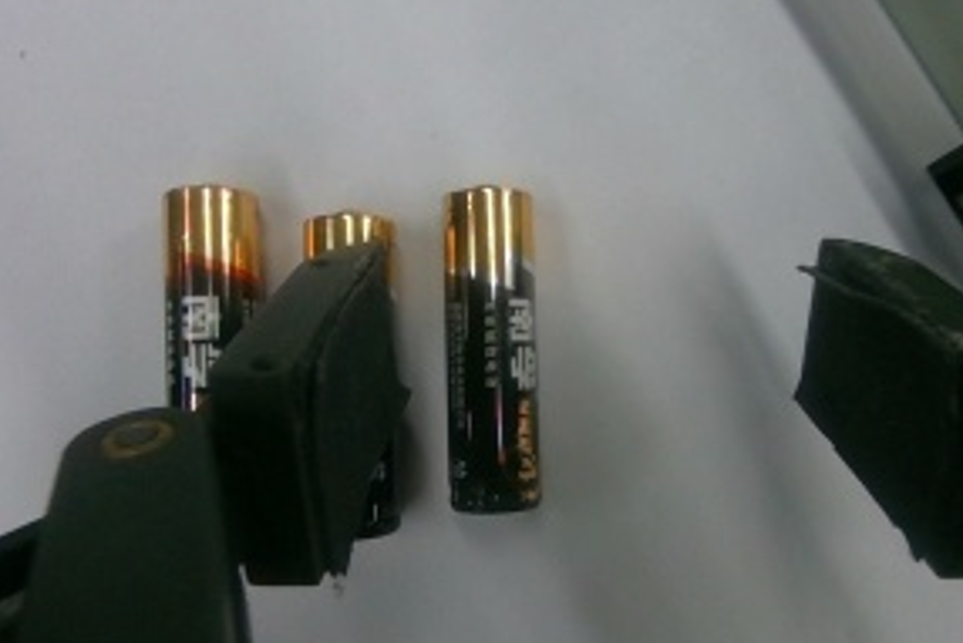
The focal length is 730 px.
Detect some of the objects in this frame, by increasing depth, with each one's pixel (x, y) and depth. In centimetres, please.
1. black and gold battery: [213, 260]; 10.9 cm
2. black and gold battery: [489, 257]; 10.9 cm
3. black and gold battery: [338, 230]; 11.3 cm

